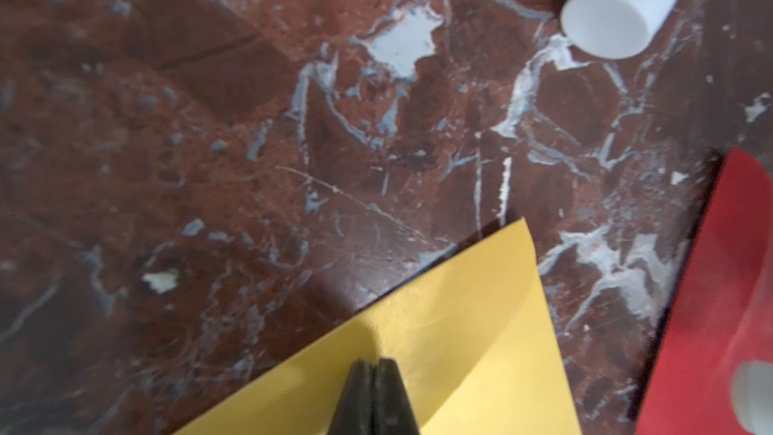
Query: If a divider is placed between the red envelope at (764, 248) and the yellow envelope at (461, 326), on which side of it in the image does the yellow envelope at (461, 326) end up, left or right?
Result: left
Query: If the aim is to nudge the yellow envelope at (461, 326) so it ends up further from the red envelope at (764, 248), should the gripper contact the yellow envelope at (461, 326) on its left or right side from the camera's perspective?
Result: right
